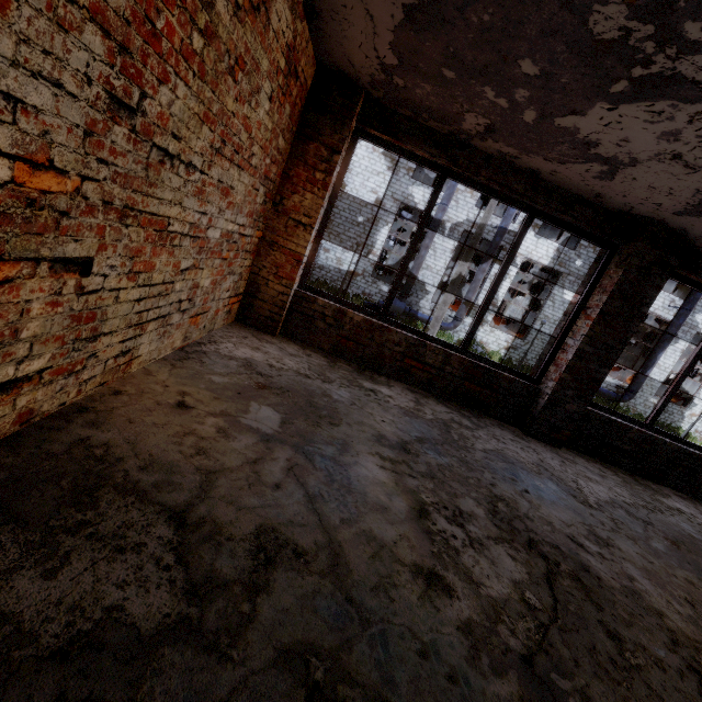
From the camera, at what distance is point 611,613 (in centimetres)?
223

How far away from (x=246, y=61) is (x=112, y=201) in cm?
157

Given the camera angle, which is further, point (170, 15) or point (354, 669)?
point (170, 15)

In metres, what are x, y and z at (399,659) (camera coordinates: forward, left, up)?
(1.44, -0.20, -1.27)

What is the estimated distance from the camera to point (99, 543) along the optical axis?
1404 millimetres

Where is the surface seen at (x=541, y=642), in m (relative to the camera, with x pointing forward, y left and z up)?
(1.81, -0.98, -1.50)

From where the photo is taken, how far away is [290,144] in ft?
13.8

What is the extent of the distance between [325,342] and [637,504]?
4.46m

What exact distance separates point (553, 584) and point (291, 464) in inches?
73.6

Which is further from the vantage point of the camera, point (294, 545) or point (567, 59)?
point (567, 59)

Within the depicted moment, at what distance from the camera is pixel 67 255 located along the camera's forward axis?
1.63 metres

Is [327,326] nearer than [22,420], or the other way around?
[22,420]

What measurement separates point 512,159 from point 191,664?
207 inches

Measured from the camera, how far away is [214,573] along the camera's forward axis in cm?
148

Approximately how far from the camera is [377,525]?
2.13m

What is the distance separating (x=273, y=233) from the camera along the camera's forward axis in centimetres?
452

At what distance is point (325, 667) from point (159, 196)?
2.52 meters

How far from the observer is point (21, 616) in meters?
1.11

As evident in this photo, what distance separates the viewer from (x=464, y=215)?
22812mm

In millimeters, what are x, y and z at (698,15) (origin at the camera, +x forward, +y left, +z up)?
(1827, -1807, 1744)

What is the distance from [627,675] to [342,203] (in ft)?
78.2

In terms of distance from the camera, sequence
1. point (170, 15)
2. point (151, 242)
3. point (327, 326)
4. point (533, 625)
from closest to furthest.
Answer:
point (170, 15), point (533, 625), point (151, 242), point (327, 326)

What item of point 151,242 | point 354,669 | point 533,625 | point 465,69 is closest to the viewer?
point 354,669
